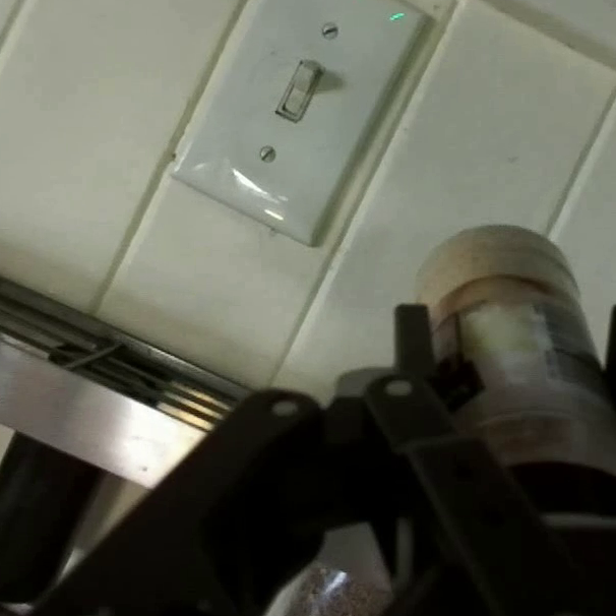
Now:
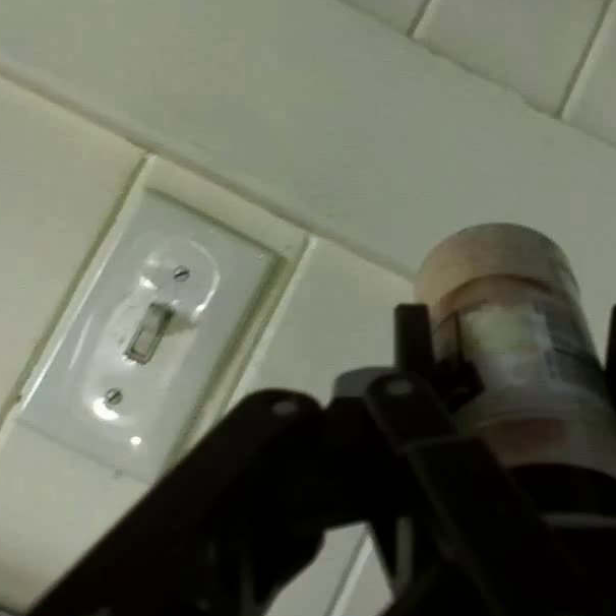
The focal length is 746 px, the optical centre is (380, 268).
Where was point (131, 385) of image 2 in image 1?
[284, 143]
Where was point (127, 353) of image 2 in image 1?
[278, 111]
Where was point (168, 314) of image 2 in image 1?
[318, 72]
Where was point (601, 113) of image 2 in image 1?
out of view
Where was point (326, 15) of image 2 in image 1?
out of view
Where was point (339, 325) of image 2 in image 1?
[488, 89]
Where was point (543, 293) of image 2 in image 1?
on the gripper
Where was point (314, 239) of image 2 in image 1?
out of view
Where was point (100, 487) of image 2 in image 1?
[255, 244]
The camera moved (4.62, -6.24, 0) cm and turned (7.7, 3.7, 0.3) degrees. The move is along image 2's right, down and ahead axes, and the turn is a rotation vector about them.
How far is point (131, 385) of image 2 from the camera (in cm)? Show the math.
Match in image 1: (284, 143)
Lens distortion: small
With the camera's turn undone = (284, 143) rotated by (-7.7, -3.7, -0.3) degrees = (236, 244)
Disparity in y = 244 − 385 = -141 px
Pixels from centre = 244 − 268 = -24 px
Depth = (focal length × move down − pixels from centre × move ahead) / disparity = (746 × (-6.24) − (-24) × 0) / (-141) = (-4655.04 − 0) / (-141) = -4655.04 / (-141) = 33.0 cm
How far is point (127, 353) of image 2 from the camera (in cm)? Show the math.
Match in image 1: (278, 111)
Lens distortion: small
With the camera's turn undone = (278, 111) rotated by (-7.7, -3.7, -0.3) degrees = (230, 213)
Disparity in y = 213 − 353 = -140 px
Pixels from centre = 213 − 268 = -55 px
Depth = (focal length × move down − pixels from centre × move ahead) / disparity = (746 × (-6.24) − (-55) × 0) / (-140) = (-4655.04 − 0) / (-140) = -4655.04 / (-140) = 33.3 cm
